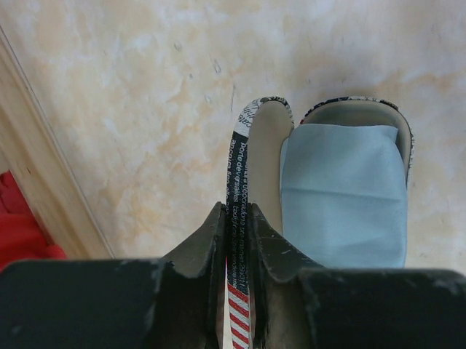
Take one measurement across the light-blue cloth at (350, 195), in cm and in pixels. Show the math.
Actual size ≈ 6.4 cm
Edge pixels: (281, 195), (406, 195)
Size in pixels = 406 - 281 = 125 px
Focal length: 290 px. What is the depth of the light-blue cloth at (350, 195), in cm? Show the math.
Distance from the camera = focal length · actual size / size in pixels = 290 · 6.4 / 125 = 14.8 cm
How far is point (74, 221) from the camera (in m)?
0.318
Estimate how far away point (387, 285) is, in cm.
3.2
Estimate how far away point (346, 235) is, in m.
0.152
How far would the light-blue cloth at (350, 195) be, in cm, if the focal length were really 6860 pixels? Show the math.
Distance from the camera = focal length · actual size / size in pixels = 6860 · 6.4 / 125 = 351.2 cm
